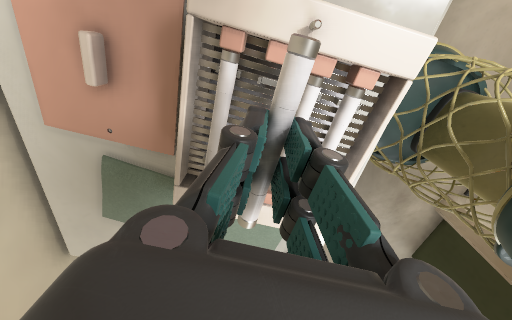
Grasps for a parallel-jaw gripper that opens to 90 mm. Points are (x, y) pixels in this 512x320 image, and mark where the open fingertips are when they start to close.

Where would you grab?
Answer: [[80, 56], [118, 57]]

